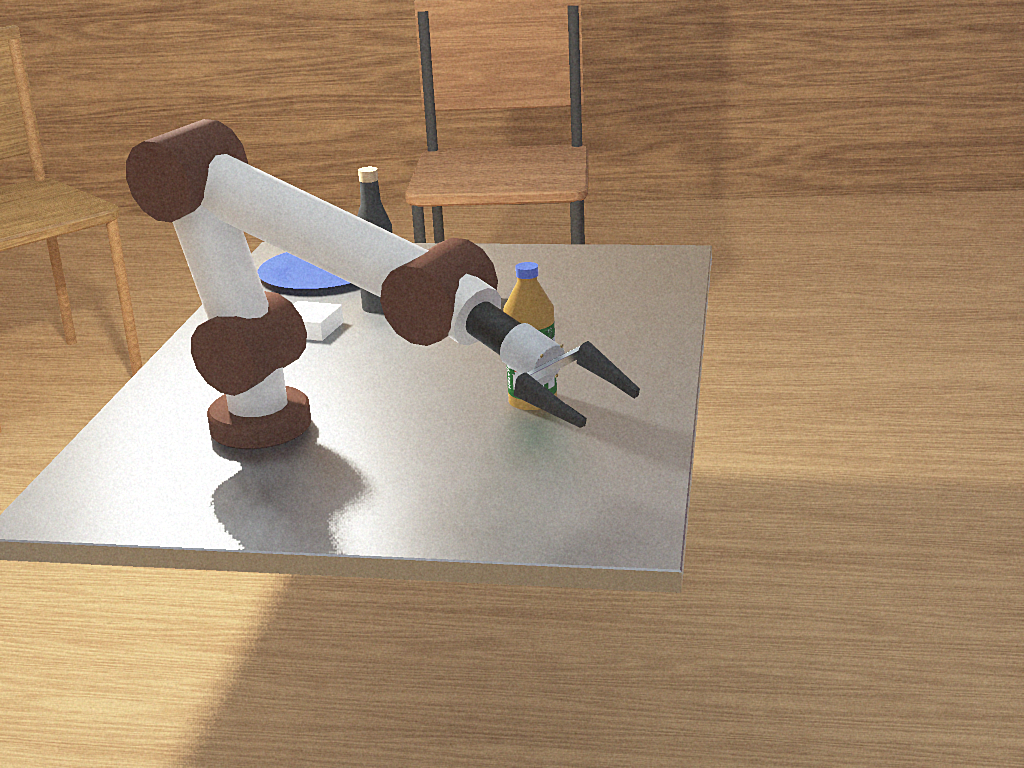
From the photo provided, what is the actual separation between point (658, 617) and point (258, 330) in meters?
1.038

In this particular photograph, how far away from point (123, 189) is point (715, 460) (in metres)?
2.639

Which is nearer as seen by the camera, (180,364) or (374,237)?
(374,237)

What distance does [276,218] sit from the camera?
174.0cm

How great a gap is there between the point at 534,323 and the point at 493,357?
233 mm

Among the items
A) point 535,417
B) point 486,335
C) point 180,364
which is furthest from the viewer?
point 180,364

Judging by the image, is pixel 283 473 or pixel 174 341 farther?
pixel 174 341

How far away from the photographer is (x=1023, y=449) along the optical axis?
3.014 metres

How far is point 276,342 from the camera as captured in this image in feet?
5.981

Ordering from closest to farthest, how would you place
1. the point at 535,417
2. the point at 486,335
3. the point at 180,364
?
the point at 486,335, the point at 535,417, the point at 180,364

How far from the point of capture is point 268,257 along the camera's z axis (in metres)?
2.542

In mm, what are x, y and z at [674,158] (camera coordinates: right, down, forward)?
(539, -748, 4659)

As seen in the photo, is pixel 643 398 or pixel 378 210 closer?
pixel 643 398

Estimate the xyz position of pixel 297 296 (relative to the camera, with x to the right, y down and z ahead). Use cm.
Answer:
(-36.0, -14.7, 235.5)

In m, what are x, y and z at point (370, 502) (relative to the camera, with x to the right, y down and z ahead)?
(-0.172, 0.144, 1.703)

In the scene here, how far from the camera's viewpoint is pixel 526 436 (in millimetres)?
1844

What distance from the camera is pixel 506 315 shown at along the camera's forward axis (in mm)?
1698

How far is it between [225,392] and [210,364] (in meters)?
0.041

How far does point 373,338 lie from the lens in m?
2.173

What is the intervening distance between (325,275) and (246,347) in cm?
66.5

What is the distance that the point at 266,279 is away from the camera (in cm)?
239.7

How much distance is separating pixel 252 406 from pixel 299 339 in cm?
10.8

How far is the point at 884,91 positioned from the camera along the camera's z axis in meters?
4.530
